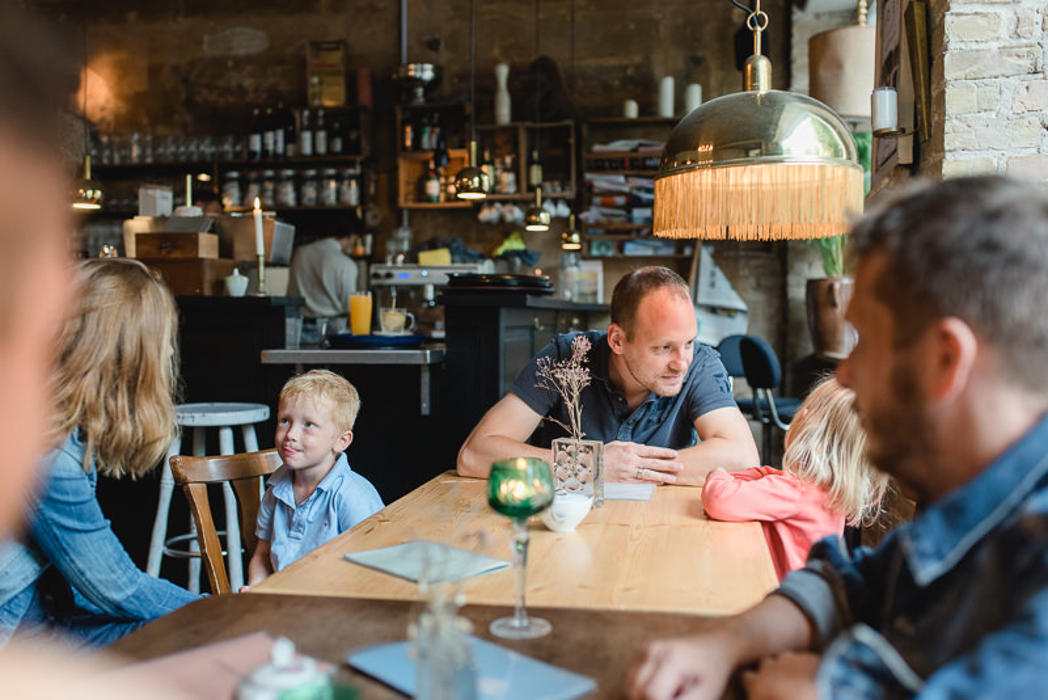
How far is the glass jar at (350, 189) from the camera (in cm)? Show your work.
Edges: (350, 168), (349, 206)
Physical size ≈ 33.3 cm
Size in the image = √((350 − 349)² + (206 − 168)²) = 38 px
Focal length ≈ 870 px
Distance from the camera = focal length × physical size ÷ size in the image = 870 × 33.3 ÷ 38 = 762.4 cm
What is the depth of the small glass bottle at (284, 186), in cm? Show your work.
Edges: (286, 169), (286, 207)
Physical size ≈ 33.3 cm
Size in the image = 207 − 169 = 38 px
Distance from the camera = focal length × physical size ÷ size in the image = 870 × 33.3 ÷ 38 = 762.4 cm
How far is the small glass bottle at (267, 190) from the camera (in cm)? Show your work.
Edges: (268, 169), (267, 207)
Physical size ≈ 33.7 cm
Size in the image = √((268 − 267)² + (207 − 169)²) = 38 px
Distance from the camera = focal length × physical size ÷ size in the image = 870 × 33.7 ÷ 38 = 771.6 cm
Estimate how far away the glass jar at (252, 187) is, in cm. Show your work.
Edges: (254, 170), (250, 209)
Physical size ≈ 34.4 cm
Size in the image = √((254 − 250)² + (209 − 170)²) = 39 px
Distance from the camera = focal length × physical size ÷ size in the image = 870 × 34.4 ÷ 39 = 767.4 cm
